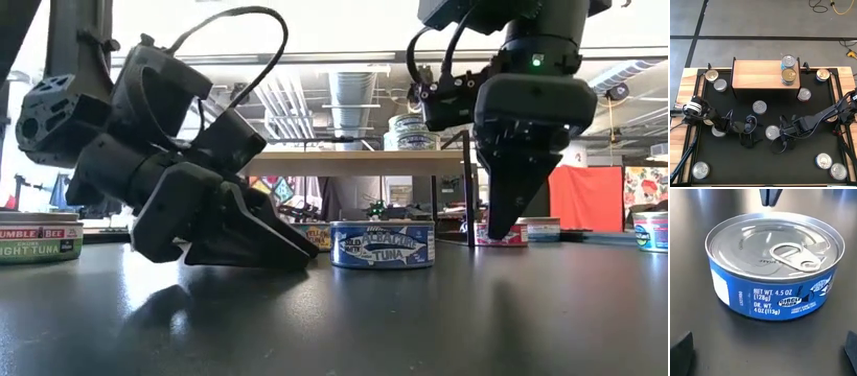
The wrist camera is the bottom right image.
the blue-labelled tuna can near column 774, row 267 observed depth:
4.4 inches.
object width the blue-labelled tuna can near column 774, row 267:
2.8 inches.
